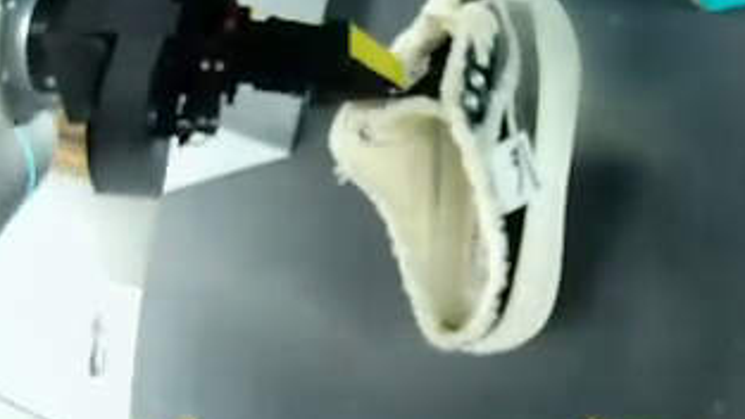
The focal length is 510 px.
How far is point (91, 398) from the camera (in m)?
1.354
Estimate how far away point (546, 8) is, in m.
0.277
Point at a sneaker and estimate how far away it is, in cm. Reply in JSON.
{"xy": [434, 160], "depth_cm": 29.0}
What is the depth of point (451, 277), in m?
0.289
